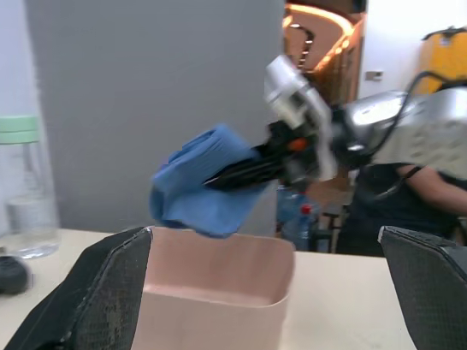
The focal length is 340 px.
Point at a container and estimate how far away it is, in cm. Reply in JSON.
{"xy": [20, 151], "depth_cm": 57.7}
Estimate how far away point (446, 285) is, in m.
0.07
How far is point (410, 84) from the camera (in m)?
0.31
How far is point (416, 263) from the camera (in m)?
0.08
